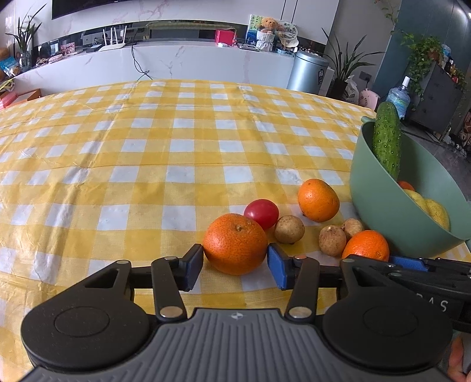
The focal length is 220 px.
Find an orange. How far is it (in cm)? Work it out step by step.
Location: (234, 240)
Endpoints: (205, 232), (264, 257)
Size in pixels = sqrt((264 - 205)^2 + (257 - 232)^2) = 64 px
Actual size ≈ 4.4 cm
Distance from the camera = focal length * actual size / size in pixels = 220 * 4.4 / 64 = 15.1 cm
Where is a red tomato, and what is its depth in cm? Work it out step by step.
Location: (264, 211)
Endpoints: (250, 203), (276, 221)
Size in pixels = sqrt((276 - 250)^2 + (221 - 203)^2) = 32 px
Actual size ≈ 2.8 cm
Distance from the camera = focal length * actual size / size in pixels = 220 * 2.8 / 32 = 19.2 cm
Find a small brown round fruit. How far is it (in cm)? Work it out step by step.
Location: (288, 227)
Endpoints: (289, 215), (289, 243)
Size in pixels = 243 - 215 = 28 px
Actual size ≈ 2.4 cm
Distance from the camera = focal length * actual size / size in pixels = 220 * 2.4 / 28 = 18.9 cm
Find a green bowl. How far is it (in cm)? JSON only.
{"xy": [381, 203], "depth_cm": 17.2}
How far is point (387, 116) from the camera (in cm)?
21.3
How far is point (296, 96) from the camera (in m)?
0.461
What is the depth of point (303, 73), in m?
1.332
